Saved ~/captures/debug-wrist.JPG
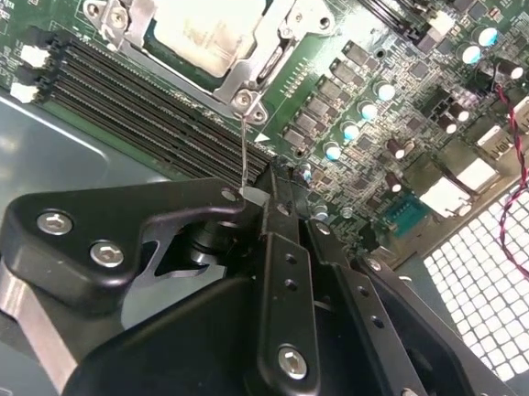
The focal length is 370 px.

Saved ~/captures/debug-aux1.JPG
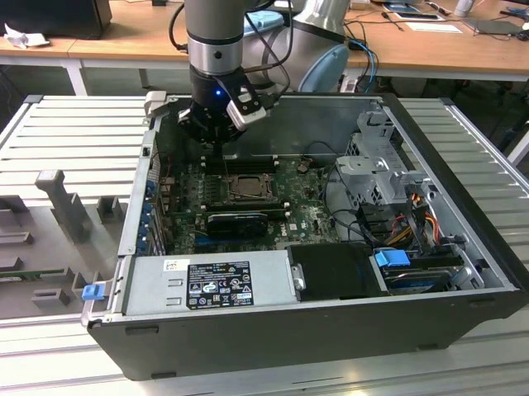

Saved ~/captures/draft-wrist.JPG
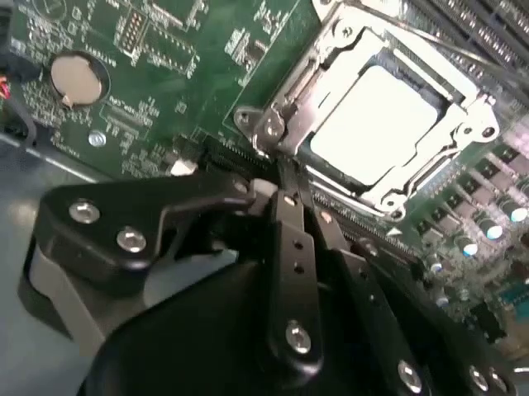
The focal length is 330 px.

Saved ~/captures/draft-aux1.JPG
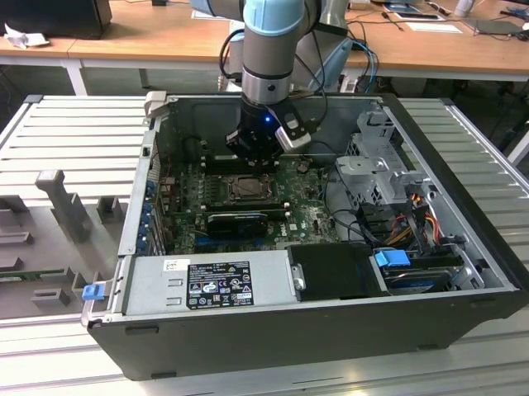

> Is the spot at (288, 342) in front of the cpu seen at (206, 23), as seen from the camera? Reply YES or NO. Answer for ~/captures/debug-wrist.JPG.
YES
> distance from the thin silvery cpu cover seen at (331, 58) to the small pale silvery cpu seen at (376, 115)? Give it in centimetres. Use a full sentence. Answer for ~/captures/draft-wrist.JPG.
The thin silvery cpu cover seen at (331, 58) and the small pale silvery cpu seen at (376, 115) sit about 3.0 centimetres from each other.
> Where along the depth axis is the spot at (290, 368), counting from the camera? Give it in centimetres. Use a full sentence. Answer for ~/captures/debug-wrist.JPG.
The camera's distance to the spot at (290, 368) comes out to 6.1 centimetres.
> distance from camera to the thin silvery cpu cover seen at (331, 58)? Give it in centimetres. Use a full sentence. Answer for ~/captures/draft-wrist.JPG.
From the lens, the thin silvery cpu cover seen at (331, 58) is about 12.5 centimetres away.
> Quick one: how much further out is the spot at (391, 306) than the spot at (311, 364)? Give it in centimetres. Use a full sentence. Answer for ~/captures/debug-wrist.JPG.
The front-to-back separation from the spot at (311, 364) back to the spot at (391, 306) is 4.1 centimetres.
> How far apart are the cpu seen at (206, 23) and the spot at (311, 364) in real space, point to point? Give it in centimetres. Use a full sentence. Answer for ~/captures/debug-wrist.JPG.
The distance separating the cpu seen at (206, 23) and the spot at (311, 364) is roughly 15.3 centimetres.
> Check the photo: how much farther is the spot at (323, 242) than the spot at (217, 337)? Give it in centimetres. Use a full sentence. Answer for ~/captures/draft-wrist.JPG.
Relative to the spot at (217, 337), the spot at (323, 242) is further back by 4.4 centimetres.
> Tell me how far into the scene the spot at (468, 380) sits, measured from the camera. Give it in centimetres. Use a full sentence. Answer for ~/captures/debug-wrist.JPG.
The range from the camera to the spot at (468, 380) is 8.1 centimetres.
